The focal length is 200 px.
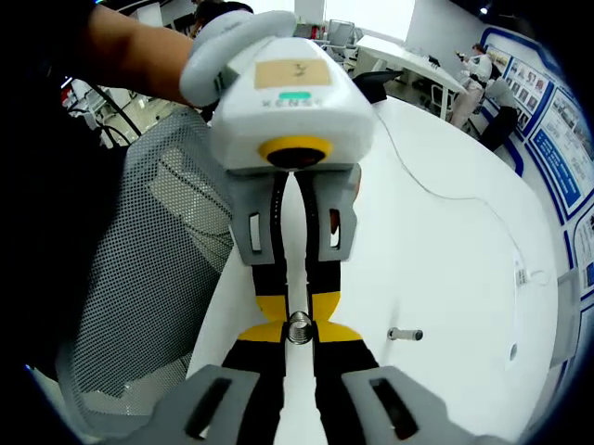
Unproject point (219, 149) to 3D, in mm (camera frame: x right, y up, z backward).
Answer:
(-32, 32, -69)

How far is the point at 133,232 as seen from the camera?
0.16 meters

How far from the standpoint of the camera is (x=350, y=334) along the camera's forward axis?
8.4 cm

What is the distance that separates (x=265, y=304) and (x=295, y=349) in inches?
4.17

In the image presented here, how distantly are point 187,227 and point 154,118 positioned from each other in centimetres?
244.0

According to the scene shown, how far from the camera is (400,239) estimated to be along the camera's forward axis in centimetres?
25.7

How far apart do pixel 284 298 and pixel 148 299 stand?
0.20 meters

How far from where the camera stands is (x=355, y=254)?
0.804ft

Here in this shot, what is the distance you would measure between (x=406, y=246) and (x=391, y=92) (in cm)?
277.2

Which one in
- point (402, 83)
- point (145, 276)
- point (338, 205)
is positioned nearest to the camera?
point (338, 205)

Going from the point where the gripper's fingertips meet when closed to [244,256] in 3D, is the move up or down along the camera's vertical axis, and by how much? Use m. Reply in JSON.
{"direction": "up", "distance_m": 0.045}

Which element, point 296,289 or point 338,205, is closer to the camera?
point 338,205

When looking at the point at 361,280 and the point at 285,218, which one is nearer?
the point at 361,280

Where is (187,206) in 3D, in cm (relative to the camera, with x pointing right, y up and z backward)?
(-14.2, 3.0, -21.9)

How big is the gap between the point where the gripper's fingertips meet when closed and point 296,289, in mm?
99

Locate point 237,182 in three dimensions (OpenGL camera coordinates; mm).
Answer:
(-38, 29, -112)

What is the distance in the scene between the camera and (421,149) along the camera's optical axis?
0.36m

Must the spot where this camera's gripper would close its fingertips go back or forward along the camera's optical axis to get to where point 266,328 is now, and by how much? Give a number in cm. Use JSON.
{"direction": "back", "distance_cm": 3.2}

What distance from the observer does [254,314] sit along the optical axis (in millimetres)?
208

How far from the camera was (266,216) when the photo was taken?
0.12 metres

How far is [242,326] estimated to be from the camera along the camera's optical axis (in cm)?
20.0

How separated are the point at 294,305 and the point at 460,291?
10.19 inches

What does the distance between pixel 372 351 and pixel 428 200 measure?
263mm

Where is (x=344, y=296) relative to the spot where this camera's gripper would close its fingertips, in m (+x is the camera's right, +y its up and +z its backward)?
(0.049, -0.017, -0.096)

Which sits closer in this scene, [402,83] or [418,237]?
[418,237]

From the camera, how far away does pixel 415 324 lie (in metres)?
0.20

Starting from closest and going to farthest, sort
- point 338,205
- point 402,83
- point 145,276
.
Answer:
point 338,205 < point 145,276 < point 402,83
